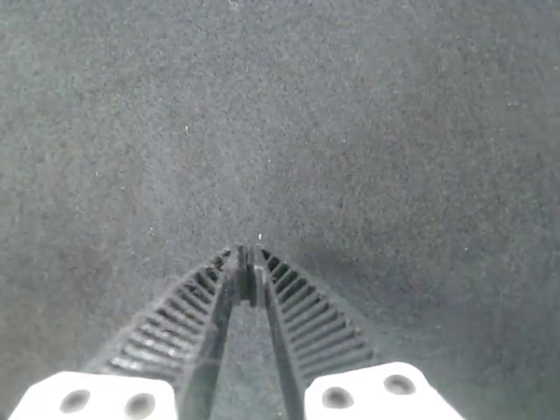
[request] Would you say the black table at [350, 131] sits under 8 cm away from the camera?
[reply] No.
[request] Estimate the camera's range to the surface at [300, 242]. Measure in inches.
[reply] 5.5 in.
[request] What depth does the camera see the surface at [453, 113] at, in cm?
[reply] 13.4 cm.
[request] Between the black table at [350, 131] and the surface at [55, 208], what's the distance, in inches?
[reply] 4.5 in.
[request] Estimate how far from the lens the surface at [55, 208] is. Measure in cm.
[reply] 15.4 cm.
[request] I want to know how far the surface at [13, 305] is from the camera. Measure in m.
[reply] 0.156 m.
